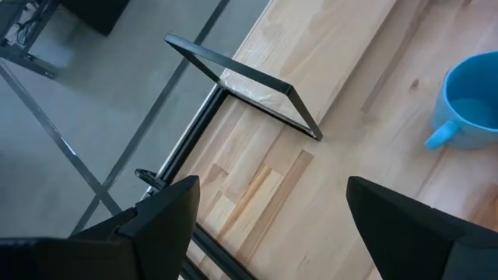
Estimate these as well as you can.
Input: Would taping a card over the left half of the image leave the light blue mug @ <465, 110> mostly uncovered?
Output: yes
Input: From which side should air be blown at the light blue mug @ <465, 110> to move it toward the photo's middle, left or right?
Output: right
